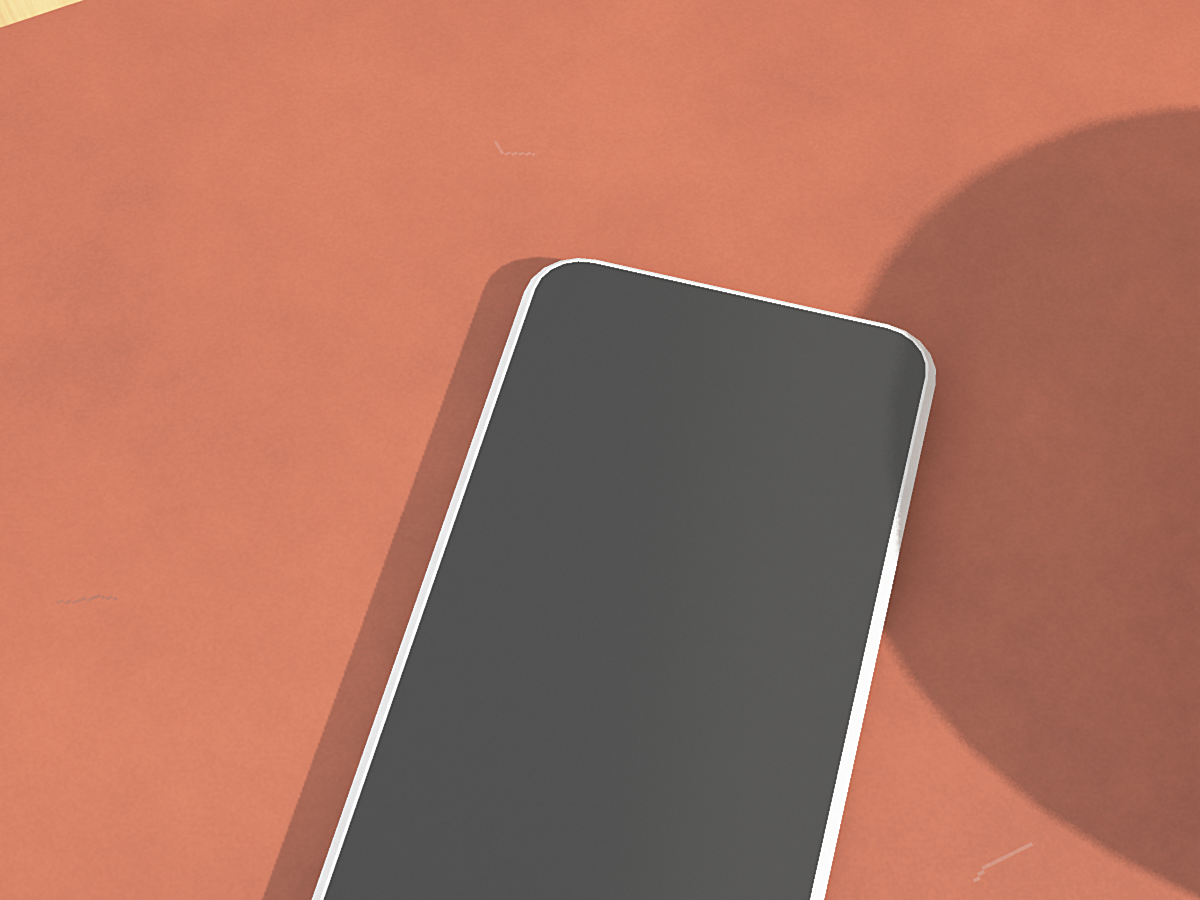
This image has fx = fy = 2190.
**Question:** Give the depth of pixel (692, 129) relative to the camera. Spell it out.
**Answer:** Forty-one centimetres

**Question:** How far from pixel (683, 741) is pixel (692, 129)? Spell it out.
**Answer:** Thirteen centimetres

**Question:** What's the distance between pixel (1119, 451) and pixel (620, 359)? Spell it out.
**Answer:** Nine centimetres

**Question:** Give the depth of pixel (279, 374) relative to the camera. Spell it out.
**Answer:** Thirty-eight centimetres

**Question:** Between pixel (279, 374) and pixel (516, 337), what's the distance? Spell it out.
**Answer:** Four centimetres

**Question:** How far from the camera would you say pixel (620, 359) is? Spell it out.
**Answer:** Thirty-eight centimetres

